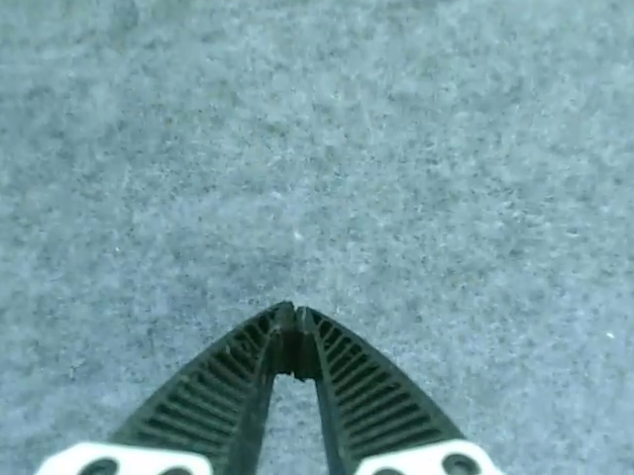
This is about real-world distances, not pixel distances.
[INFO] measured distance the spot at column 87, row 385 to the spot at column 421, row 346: 4.2 in
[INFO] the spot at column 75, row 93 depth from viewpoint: 6.2 in
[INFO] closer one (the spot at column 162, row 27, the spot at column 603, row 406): the spot at column 603, row 406
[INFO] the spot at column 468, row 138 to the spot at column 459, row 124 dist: 0.2 in
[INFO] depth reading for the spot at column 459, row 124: 6.0 in
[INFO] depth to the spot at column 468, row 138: 6.0 in
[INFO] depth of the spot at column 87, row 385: 5.6 in
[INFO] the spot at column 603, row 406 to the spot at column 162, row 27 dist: 7.6 in
